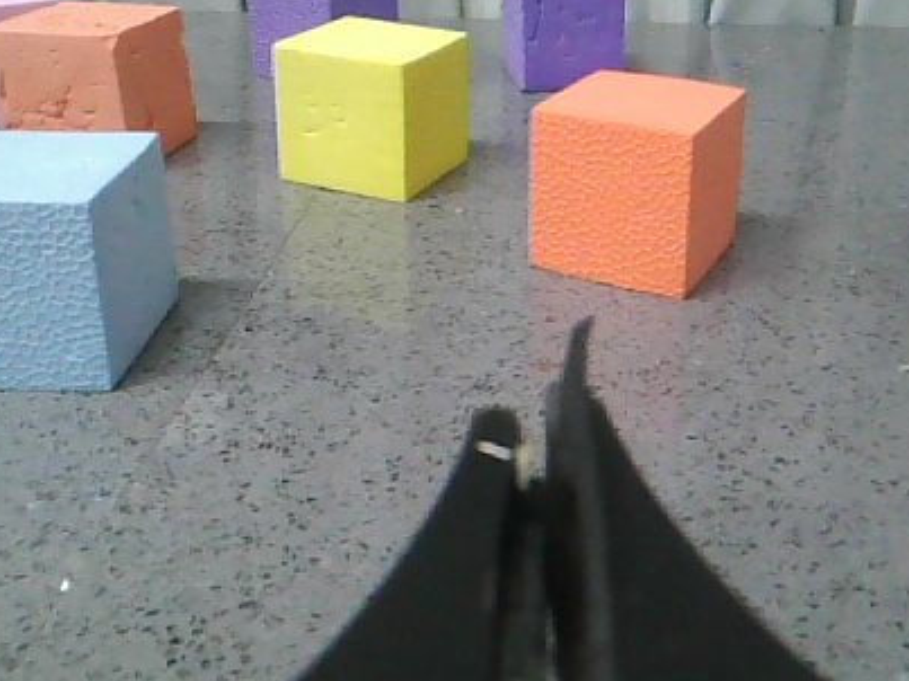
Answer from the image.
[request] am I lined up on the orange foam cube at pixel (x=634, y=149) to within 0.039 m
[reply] no
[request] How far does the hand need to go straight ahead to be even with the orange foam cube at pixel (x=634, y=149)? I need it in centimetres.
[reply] 24.9 cm
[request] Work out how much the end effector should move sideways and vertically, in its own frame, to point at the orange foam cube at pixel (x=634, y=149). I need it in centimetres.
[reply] 3.3 cm to the right, 4.6 cm down
